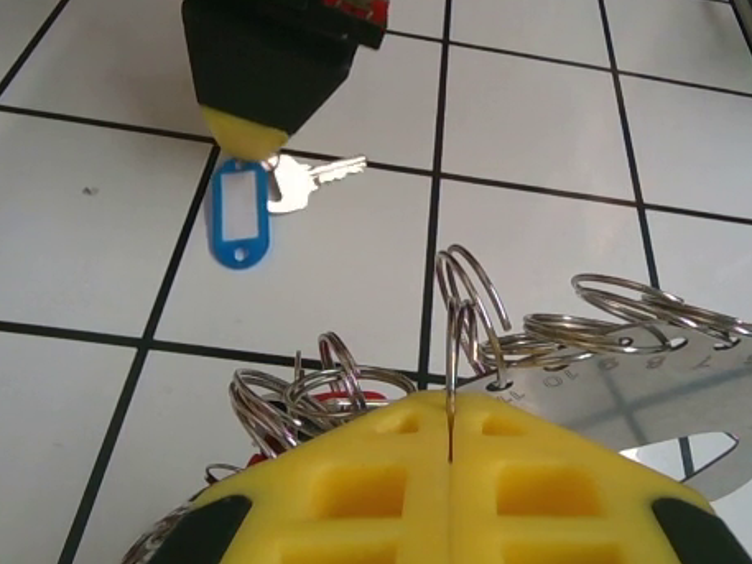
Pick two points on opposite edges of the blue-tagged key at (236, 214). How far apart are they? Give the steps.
True size ≈ 2.2 cm
Endpoints: (213, 214), (269, 214)
Size in the image = 269 - 213 = 56 px
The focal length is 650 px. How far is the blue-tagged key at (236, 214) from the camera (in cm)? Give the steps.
Distance from the camera = focal length * true size / size in the image = 650 * 2.2 / 56 = 25.5 cm
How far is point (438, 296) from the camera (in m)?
0.263
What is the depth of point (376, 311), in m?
0.255
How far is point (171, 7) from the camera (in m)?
0.346
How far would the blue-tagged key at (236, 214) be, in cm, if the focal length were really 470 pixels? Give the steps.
Distance from the camera = focal length * true size / size in the image = 470 * 2.2 / 56 = 18.5 cm
